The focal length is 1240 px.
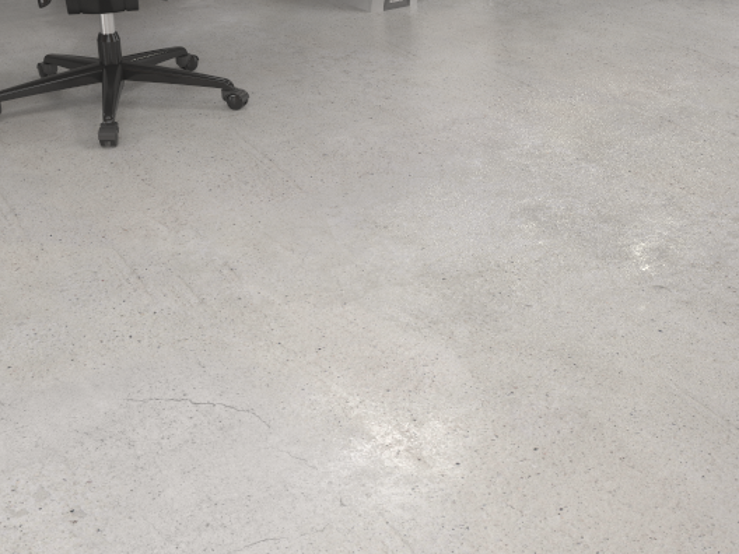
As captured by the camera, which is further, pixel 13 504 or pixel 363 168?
pixel 363 168

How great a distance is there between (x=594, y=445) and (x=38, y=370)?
1.04 meters

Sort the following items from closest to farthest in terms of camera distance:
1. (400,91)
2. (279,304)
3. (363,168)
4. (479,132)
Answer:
(279,304)
(363,168)
(479,132)
(400,91)

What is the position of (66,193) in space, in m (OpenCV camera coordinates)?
(-0.77, -0.21, 3.12)

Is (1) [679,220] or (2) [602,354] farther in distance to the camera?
(1) [679,220]

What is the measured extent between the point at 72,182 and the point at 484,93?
1.32 metres

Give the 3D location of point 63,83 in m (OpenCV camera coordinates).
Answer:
(-0.90, -0.57, 3.64)

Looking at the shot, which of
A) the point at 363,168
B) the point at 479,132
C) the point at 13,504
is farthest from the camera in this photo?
the point at 479,132

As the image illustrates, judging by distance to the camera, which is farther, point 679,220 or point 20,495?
point 679,220

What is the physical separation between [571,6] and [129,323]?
280 cm

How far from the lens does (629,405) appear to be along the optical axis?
221cm

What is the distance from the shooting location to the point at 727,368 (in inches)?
91.2

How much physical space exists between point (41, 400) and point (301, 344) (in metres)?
0.50

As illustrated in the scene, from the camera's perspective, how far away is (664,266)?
2705 millimetres

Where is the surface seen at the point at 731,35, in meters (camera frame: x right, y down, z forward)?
(1.26, -0.84, 4.33)

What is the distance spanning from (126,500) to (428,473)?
1.60 ft

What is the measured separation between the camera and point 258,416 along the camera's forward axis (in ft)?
7.17

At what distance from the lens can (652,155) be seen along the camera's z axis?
130 inches

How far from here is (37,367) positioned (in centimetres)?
235

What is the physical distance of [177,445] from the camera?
2.11 m

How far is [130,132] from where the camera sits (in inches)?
139

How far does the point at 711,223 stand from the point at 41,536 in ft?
5.68

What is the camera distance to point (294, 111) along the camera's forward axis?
367cm
